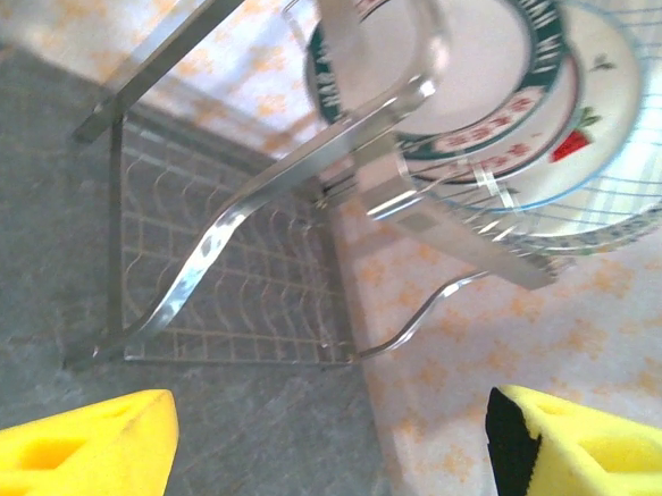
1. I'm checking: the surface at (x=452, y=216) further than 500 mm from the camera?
no
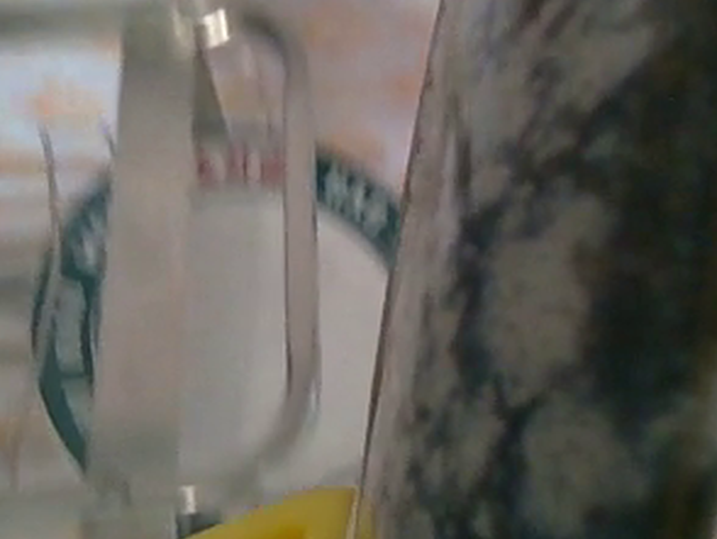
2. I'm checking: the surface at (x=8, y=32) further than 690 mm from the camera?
no
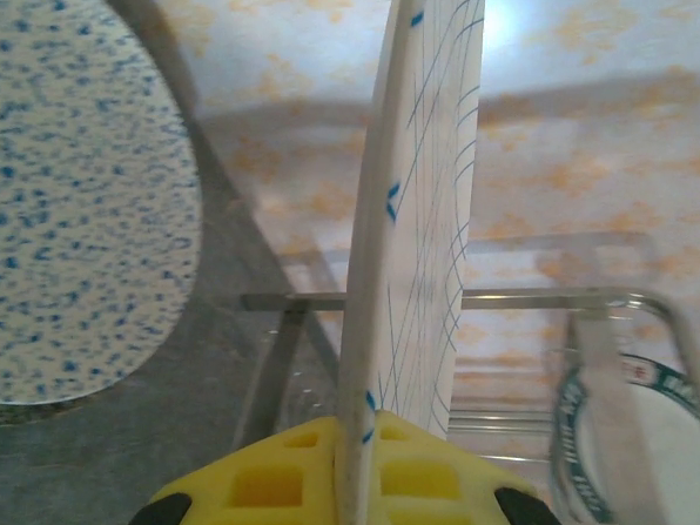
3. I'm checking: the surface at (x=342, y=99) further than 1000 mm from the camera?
no
